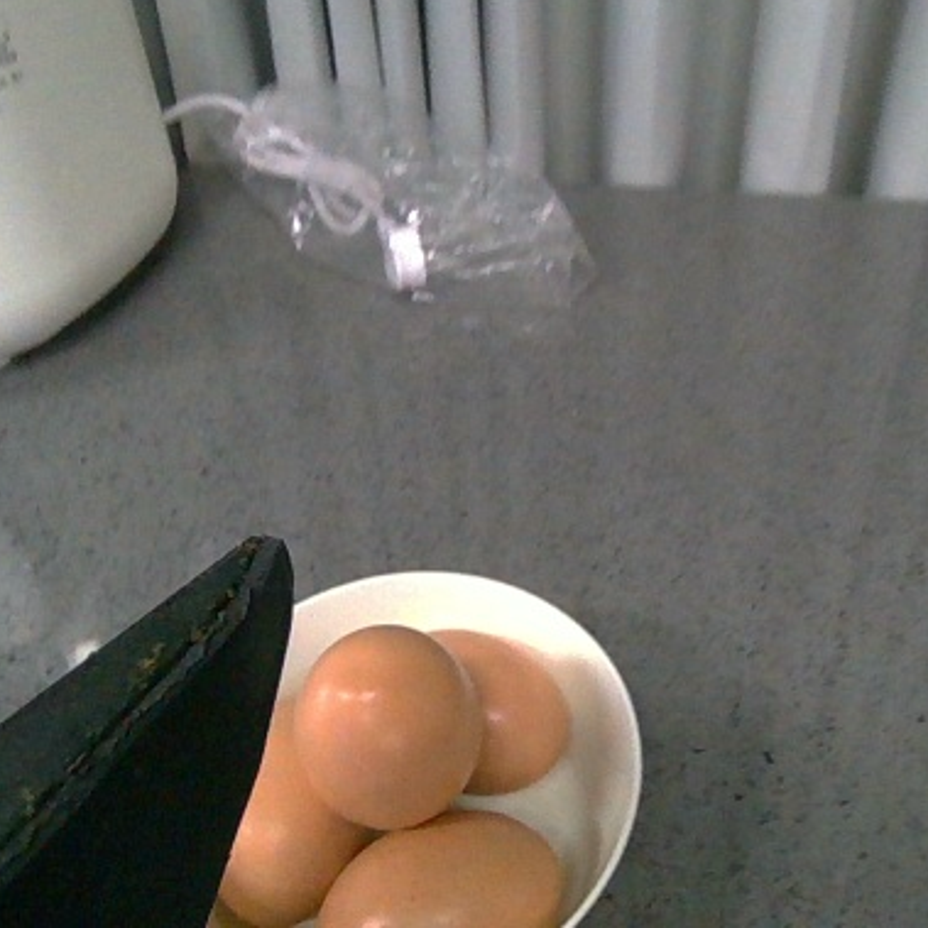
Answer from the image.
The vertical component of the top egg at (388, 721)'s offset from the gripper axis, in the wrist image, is 109 mm down.
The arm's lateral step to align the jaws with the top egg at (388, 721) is 53 mm left.
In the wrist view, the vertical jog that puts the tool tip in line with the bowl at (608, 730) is 146 mm down.
